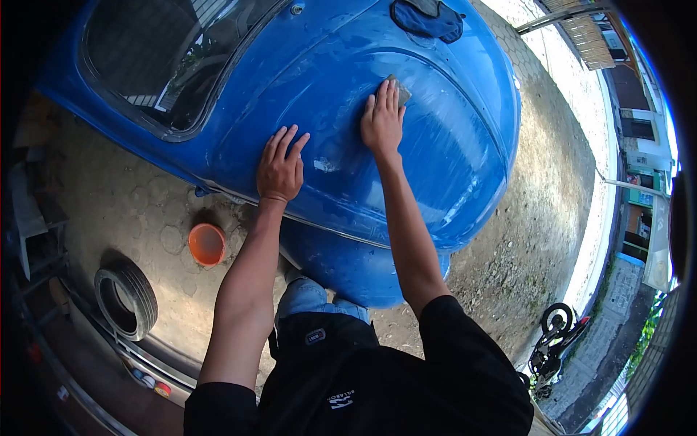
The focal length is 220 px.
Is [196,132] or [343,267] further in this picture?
[343,267]

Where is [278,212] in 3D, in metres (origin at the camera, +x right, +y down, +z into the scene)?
(-0.125, -0.027, 0.398)

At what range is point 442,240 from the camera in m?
0.740

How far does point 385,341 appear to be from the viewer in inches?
65.03

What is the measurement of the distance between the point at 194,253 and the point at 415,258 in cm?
120.8

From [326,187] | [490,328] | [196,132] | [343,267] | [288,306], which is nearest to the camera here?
[196,132]

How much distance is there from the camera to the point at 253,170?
416 millimetres

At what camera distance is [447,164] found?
20.52 inches

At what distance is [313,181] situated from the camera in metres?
0.454

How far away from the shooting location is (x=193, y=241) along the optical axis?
1026mm

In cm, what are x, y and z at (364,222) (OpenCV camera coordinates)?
(4.2, -1.1, 52.8)

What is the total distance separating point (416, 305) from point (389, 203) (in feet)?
0.588

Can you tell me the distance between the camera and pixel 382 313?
62.07 inches

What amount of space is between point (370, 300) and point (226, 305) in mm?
644

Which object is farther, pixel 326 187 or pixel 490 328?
pixel 490 328

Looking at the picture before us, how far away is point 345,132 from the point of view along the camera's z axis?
42.4 cm

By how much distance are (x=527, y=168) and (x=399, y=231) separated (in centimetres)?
222.3

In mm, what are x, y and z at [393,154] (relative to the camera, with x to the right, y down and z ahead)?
(85, -129, 382)

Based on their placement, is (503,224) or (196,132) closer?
(196,132)

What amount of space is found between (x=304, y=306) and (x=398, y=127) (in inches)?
19.29

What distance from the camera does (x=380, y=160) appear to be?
380 millimetres

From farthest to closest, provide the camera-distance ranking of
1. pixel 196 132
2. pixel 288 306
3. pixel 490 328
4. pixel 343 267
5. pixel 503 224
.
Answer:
1. pixel 490 328
2. pixel 503 224
3. pixel 343 267
4. pixel 288 306
5. pixel 196 132

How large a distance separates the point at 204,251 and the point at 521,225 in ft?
8.737
